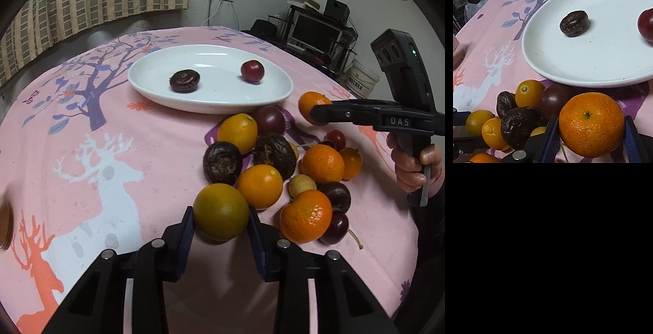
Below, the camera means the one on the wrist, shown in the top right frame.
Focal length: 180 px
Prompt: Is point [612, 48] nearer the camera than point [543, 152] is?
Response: No.

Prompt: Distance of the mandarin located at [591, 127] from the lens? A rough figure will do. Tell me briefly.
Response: Roughly 4 inches.

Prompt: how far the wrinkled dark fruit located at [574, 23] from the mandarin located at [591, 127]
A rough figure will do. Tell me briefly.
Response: roughly 7 inches

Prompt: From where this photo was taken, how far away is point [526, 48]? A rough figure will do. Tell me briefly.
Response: 9 inches, roughly.

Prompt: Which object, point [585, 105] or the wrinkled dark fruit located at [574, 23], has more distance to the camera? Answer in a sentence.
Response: I'd go with the wrinkled dark fruit located at [574, 23].

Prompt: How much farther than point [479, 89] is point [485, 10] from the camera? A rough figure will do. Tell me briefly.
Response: Roughly 10 inches.

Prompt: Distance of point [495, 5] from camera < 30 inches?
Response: Yes.

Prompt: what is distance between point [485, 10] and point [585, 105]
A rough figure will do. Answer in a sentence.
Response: The distance is about 23 inches.

